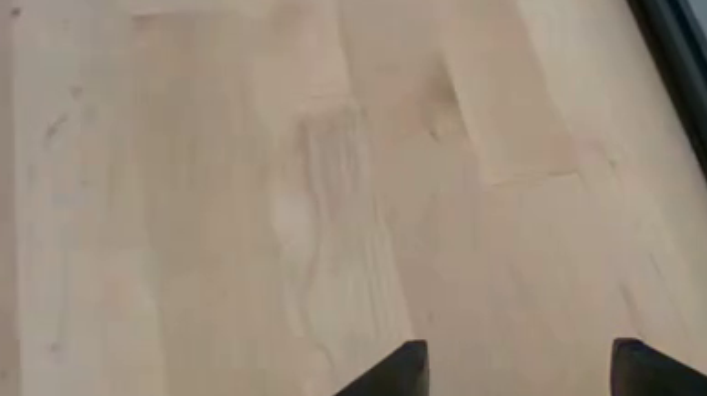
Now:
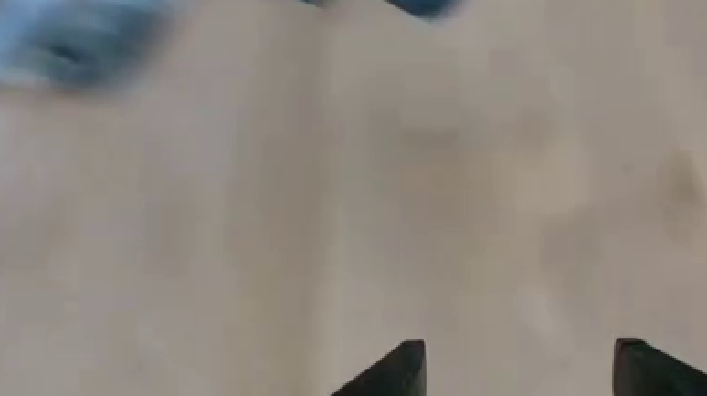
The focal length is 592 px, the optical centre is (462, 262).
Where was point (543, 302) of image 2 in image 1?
[293, 206]
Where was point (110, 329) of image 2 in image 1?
out of view
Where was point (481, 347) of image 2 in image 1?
[224, 257]
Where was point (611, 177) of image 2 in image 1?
[366, 76]
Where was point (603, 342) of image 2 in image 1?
[357, 245]
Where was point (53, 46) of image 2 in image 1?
out of view
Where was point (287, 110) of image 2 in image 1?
out of view
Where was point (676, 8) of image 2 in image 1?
out of view
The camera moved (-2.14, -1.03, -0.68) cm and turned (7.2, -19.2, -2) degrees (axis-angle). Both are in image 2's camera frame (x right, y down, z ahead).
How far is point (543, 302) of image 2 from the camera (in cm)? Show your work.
Match in image 1: (293, 206)
Lens distortion: small
Corrected for the turn = (293, 206) rotated by (-7.2, 19.2, 2) degrees = (497, 280)
Parallax in x = 497 - 543 = -46 px
Pixels from centre = 497 - 462 = 35 px
Depth = (focal length * move right - pixels from centre * move ahead) / parallax = (592 * (-2.14) - 35 * (-0.68)) / (-46) = (-1266.88 - (-23.8)) / (-46) = -1243.08 / (-46) = 27.0 cm
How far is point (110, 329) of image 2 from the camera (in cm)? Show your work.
Match in image 1: out of view, so can't triangulate
Depth by eye: about 28.4 cm
